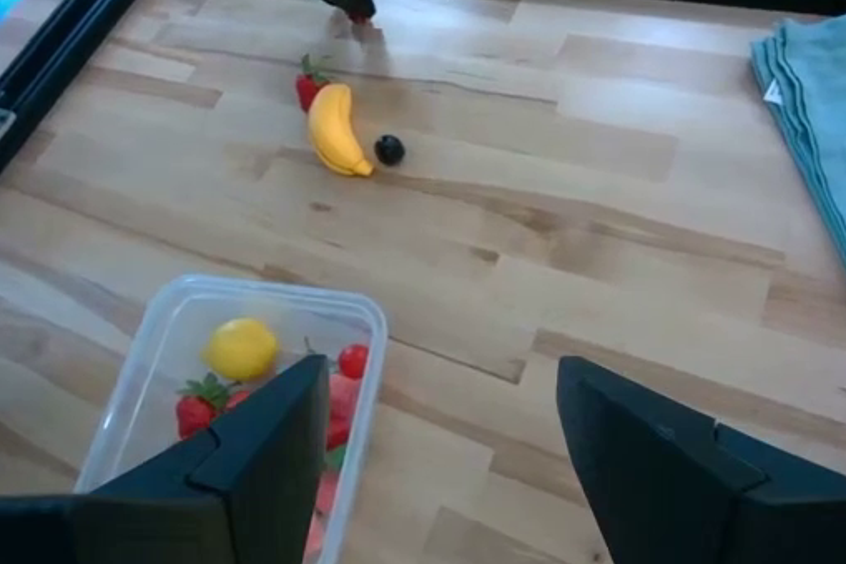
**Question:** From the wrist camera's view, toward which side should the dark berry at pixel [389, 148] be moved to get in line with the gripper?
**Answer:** Right

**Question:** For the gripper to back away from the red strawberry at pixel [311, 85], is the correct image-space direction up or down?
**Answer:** Down

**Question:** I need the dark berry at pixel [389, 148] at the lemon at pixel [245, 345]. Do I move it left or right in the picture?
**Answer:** Left

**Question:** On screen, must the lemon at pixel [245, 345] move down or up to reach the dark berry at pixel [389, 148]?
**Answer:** Up

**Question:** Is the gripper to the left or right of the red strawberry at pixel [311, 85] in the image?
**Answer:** Right

